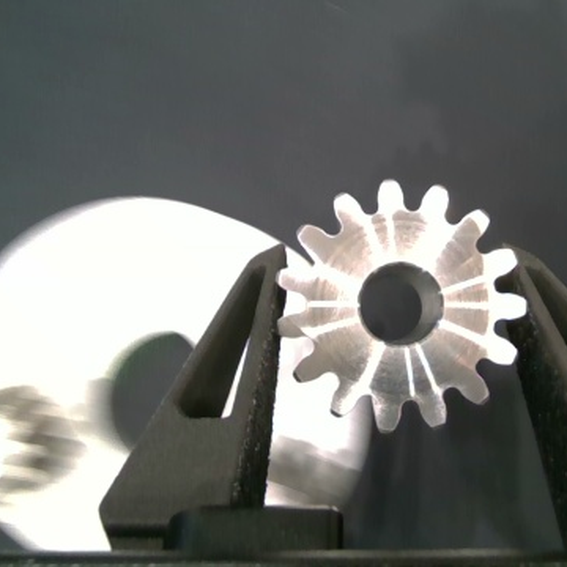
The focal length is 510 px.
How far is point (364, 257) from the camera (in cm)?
9.8
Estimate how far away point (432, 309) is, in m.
0.10
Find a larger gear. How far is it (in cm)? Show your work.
Location: (402, 244)
Edge pixels: (306, 306), (525, 306)
Apparent size = 525 - 306 = 219 px
Physical size ≈ 4.2 cm
Depth = focal length · physical size / apparent size = 510 · 4.2 / 219 = 9.8 cm
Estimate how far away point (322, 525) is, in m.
0.06
